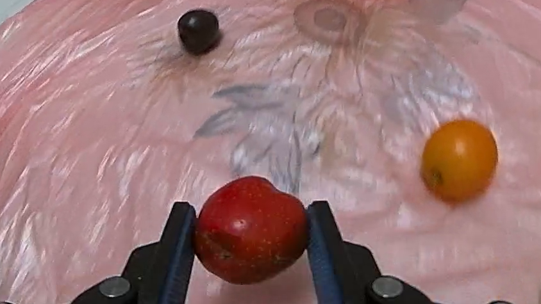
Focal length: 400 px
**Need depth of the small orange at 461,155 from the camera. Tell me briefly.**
Around 6.1 inches.

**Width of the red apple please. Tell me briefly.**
Somewhere near 1.2 inches.

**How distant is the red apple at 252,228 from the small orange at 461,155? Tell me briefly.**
Looks like 4.2 inches.

